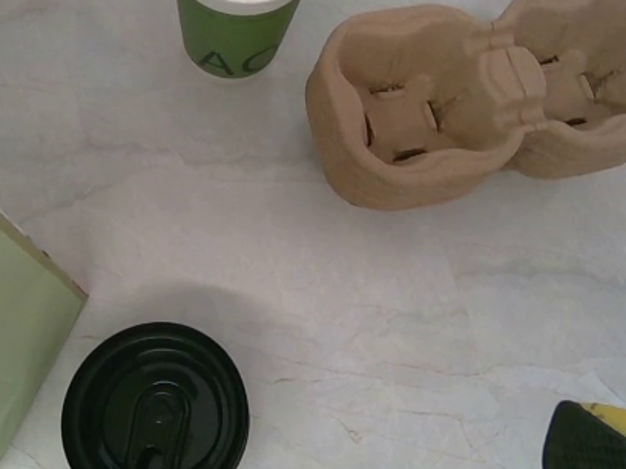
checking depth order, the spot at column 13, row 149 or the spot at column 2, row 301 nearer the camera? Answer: The spot at column 2, row 301
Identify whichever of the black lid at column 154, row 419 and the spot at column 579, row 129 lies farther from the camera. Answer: The spot at column 579, row 129
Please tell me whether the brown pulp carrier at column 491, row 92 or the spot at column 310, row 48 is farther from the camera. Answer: The spot at column 310, row 48
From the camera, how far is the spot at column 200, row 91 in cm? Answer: 39.8 centimetres
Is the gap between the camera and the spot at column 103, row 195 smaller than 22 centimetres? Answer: No
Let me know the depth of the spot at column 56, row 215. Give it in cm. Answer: 35.6 centimetres
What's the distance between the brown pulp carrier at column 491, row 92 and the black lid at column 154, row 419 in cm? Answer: 25.0 centimetres
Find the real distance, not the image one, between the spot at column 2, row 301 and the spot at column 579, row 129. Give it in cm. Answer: 31.7 centimetres
